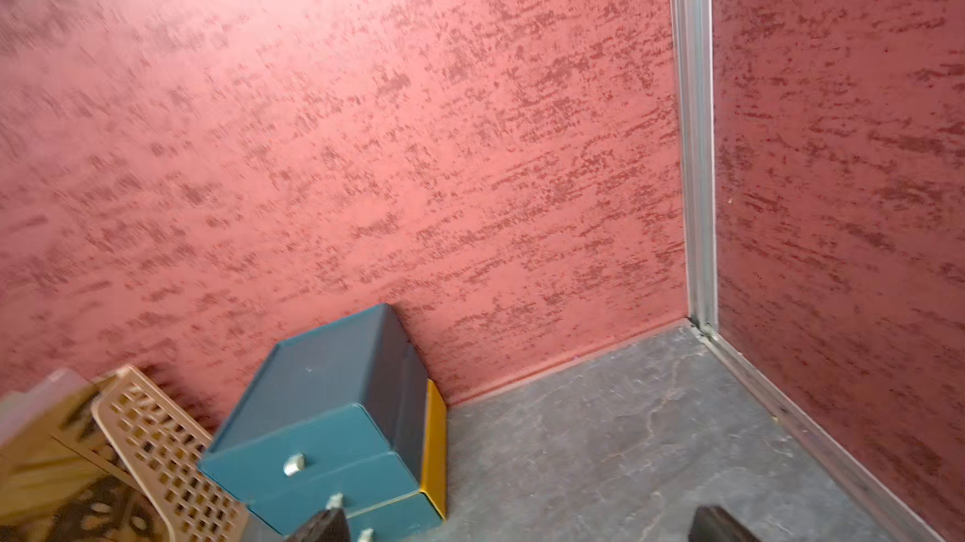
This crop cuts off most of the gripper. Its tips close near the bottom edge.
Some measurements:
Prompt: Is the target, the yellow strip at x=433, y=470, left or right of where the fingers are?
Response: Left

Prompt: Give me the depth of the yellow strip at x=433, y=470. Give it in centimeters. Roughly is fine.
Response: 51 centimetres

